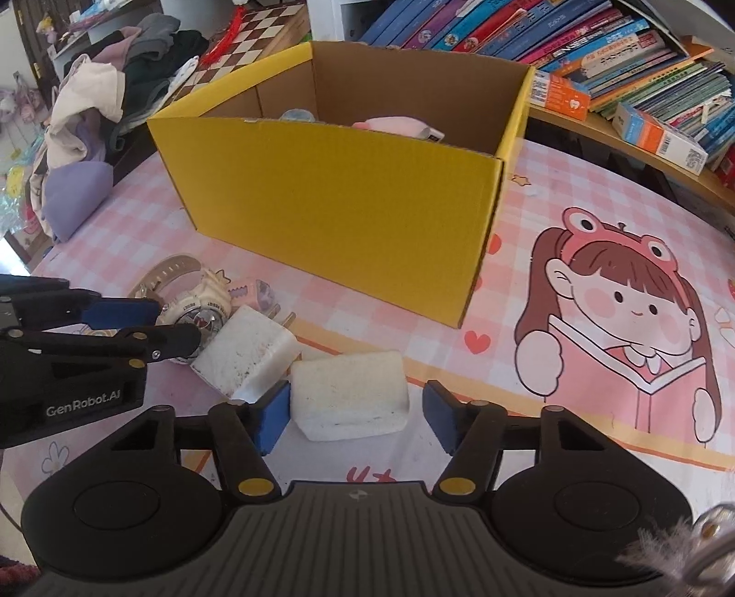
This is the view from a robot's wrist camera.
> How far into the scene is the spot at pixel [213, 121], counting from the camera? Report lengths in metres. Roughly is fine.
Somewhere near 0.16 m.
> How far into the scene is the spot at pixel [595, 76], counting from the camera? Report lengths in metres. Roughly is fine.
Somewhere near 0.30 m.
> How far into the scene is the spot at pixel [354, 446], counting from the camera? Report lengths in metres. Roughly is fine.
Somewhere near 0.17 m.
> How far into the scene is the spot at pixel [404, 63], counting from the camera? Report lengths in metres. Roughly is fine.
Somewhere near 0.27 m.
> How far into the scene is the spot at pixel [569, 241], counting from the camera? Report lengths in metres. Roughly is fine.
Somewhere near 0.25 m.
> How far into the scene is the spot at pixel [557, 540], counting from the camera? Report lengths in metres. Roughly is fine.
Somewhere near 0.04 m.
